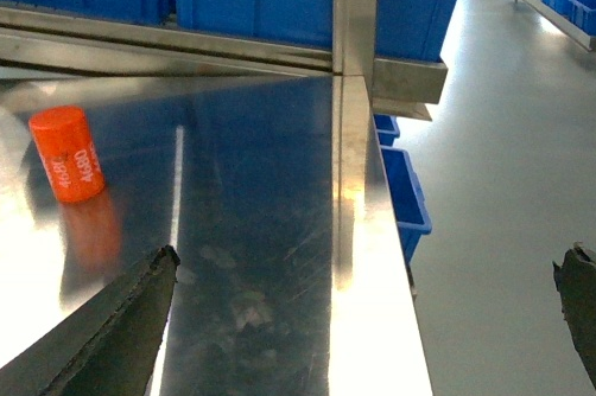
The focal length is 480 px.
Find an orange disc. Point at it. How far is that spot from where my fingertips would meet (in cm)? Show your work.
Where the fingertips would meet: at (363, 262), depth: about 10.1 cm
Orange disc: at (61, 134), depth: about 42.9 cm
Forward = object depth - fingertip depth = 42.9 - 10.1 = 32.8 cm
Right of the fingertips: about -24.3 cm
Down from the fingertips: about -4.1 cm
Total distance = sqrt(forward^2 + right^2 + down^2) = sqrt(32.8^2 + (-24.3)^2 + (-4.1)^2) = 41.0 cm
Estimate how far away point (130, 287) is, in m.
0.086
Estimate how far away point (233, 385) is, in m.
0.297
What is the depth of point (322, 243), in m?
0.414
